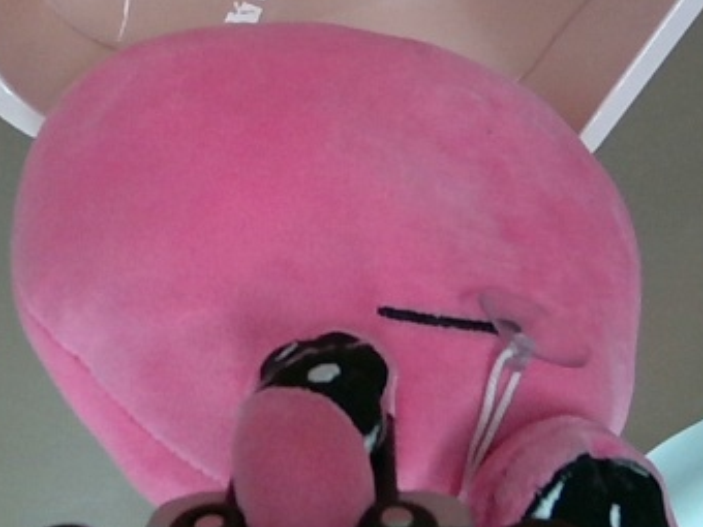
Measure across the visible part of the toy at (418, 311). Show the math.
Actual size ~ 15.7 cm
Edge pixels: (56, 382), (638, 269)
Size in pixels = sqrt((638 - 56)**2 + (382 - 269)**2) = 593 px
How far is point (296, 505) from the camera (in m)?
0.112
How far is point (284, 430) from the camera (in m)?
0.122
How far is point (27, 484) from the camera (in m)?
0.733
